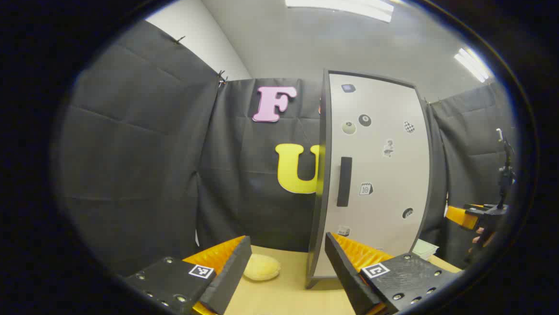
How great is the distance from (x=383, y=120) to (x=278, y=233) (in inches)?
33.98

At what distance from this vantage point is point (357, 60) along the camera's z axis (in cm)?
179.0

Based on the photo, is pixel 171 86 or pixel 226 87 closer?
pixel 171 86

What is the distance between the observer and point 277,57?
2.209 meters

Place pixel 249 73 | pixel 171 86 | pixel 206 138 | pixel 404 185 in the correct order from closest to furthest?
pixel 404 185 → pixel 171 86 → pixel 206 138 → pixel 249 73

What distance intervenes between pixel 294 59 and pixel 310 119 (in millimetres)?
2068

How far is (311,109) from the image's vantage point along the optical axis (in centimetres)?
97.5

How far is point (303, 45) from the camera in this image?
71.77 inches

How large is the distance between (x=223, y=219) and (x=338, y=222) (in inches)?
30.05

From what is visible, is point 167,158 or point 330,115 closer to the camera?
point 330,115

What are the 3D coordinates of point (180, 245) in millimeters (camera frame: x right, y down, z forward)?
(-604, 587, 627)

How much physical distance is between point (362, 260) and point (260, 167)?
84.8cm

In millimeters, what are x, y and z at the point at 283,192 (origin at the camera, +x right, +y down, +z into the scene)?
(20, 231, 862)

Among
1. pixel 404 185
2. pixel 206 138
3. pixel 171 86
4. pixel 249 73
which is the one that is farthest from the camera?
pixel 249 73

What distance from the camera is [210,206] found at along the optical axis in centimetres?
87.4

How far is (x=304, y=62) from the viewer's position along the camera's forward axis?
2191 millimetres

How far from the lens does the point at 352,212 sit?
1.229 feet

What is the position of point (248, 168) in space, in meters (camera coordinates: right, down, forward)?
(-0.184, 0.076, 0.908)

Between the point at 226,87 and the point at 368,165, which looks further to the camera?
the point at 226,87

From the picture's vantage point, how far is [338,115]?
416 mm

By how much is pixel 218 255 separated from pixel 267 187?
2.599ft

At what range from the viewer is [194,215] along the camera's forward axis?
2.591ft

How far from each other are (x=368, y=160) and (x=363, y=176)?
0.054 m
